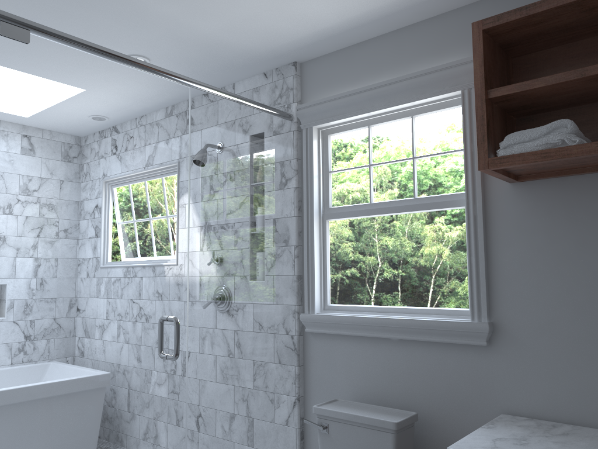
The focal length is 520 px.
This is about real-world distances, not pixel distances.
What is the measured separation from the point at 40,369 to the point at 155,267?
4.84ft

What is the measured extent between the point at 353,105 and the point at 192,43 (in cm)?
91

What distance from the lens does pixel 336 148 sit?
16270mm

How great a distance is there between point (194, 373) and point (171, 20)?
3.48 metres

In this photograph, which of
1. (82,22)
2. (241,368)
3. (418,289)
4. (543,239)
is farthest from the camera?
(418,289)

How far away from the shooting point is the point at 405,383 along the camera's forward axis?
2413mm

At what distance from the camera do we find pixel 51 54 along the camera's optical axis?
5694 mm

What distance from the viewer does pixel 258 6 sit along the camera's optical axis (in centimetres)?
235

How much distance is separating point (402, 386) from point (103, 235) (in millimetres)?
4563

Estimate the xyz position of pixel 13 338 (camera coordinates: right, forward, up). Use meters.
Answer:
(-2.83, 5.14, -1.13)

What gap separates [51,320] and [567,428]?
16.6 feet

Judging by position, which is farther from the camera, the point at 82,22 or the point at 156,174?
the point at 156,174

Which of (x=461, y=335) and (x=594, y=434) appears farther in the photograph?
(x=461, y=335)

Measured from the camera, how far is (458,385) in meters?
2.25

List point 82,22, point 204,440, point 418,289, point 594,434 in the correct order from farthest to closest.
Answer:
point 418,289 > point 204,440 > point 82,22 > point 594,434

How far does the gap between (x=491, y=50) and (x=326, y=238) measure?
1.26 m

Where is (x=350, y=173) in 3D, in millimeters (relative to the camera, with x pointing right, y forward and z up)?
(1589, 15922, 1571)

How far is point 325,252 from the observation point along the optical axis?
2814 millimetres

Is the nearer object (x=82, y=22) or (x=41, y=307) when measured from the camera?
(x=82, y=22)

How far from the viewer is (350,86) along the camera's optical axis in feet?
8.99

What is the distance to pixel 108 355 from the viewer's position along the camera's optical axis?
527cm

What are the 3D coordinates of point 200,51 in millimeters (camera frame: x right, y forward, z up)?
(-535, 2814, 938)

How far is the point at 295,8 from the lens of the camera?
2.37 m
